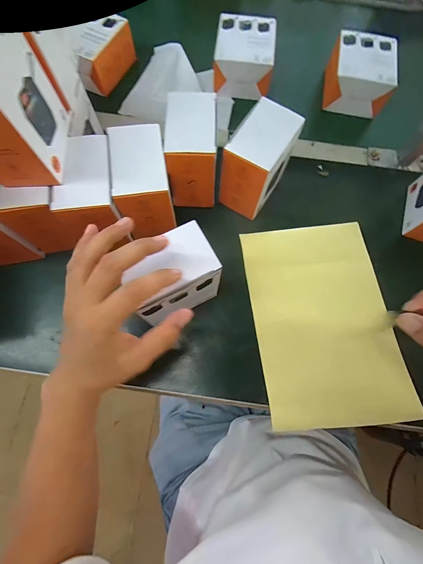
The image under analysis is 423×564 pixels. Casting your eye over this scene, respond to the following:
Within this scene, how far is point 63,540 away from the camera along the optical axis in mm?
244

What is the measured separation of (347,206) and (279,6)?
49.7cm

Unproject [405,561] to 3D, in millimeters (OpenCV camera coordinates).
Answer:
(154, 222, 208)

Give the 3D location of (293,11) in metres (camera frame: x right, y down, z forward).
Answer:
(0.184, -0.611, 0.593)

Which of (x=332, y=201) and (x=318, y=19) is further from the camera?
(x=318, y=19)

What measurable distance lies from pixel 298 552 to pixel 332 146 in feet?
1.729

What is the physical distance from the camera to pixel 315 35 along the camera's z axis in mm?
628

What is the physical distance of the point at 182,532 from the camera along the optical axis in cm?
36.7

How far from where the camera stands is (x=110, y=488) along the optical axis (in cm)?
90.2

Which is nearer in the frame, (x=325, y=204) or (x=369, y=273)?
(x=369, y=273)

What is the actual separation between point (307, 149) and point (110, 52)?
14.60 inches

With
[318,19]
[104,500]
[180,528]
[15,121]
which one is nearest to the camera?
[15,121]

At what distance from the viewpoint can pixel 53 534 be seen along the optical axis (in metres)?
0.236

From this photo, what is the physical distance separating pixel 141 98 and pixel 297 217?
37.8 cm

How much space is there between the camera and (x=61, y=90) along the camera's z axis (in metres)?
0.298

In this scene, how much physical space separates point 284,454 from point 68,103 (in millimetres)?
548

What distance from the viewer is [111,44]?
437 mm

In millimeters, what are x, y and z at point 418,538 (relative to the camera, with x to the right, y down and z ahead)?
(185, 229, 234)

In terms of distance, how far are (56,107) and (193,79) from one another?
0.284 m

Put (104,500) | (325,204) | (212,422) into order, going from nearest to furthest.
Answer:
1. (212,422)
2. (325,204)
3. (104,500)

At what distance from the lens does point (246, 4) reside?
0.585 m

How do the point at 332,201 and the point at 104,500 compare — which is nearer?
the point at 332,201

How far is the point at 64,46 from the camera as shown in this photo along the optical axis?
12.21 inches
